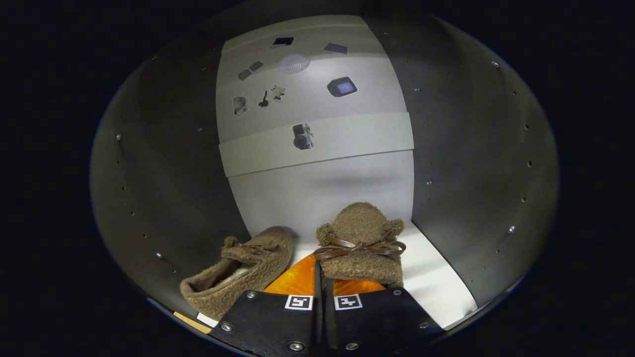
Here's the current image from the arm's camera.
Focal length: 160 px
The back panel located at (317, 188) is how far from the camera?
Approximately 10.4 inches.
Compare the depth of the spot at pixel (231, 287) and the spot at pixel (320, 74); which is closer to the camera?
The spot at pixel (231, 287).
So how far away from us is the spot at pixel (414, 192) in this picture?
Approximately 10.2 inches.
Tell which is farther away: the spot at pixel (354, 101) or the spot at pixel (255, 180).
The spot at pixel (255, 180).
